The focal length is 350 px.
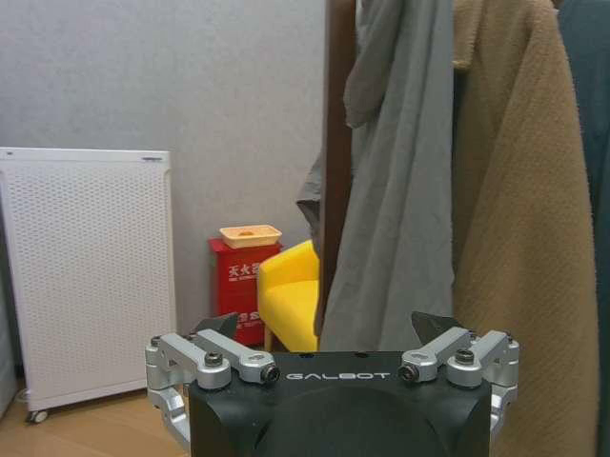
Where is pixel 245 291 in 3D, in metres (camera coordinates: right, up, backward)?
(-0.223, -0.285, -1.479)

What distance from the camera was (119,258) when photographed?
1.194 meters

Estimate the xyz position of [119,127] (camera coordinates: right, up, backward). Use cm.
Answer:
(-67.2, 37.2, -129.3)

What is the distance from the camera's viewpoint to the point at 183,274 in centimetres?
148.6

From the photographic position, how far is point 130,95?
4.221ft

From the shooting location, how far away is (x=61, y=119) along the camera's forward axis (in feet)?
4.000

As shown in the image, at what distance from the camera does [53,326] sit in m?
1.158

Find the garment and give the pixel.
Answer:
(591, 95)

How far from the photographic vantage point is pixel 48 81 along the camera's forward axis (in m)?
1.185

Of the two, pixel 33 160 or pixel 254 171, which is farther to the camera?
pixel 254 171

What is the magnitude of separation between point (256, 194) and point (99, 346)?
84.8 centimetres

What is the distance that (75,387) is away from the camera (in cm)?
123.4

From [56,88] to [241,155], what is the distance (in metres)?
0.696

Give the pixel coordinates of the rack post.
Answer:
[334, 143]

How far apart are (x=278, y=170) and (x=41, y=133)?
902 mm

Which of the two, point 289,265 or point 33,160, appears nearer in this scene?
point 33,160

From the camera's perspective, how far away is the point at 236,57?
141.7 cm

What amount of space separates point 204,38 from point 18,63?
0.635 metres
